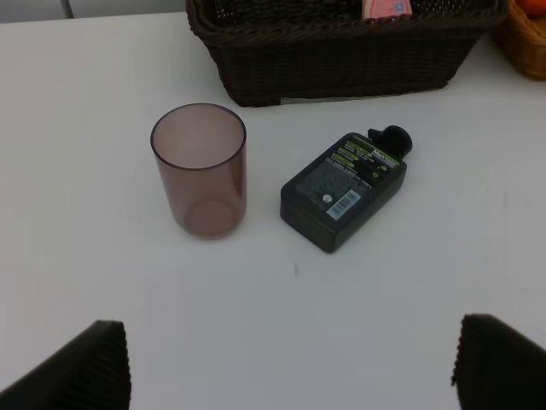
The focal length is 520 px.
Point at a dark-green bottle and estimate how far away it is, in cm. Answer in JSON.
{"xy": [343, 190], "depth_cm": 43.2}
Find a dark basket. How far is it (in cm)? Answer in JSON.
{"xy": [341, 61], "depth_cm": 49.9}
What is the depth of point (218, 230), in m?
0.429
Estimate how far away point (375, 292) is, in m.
0.415
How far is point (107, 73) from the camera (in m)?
0.564
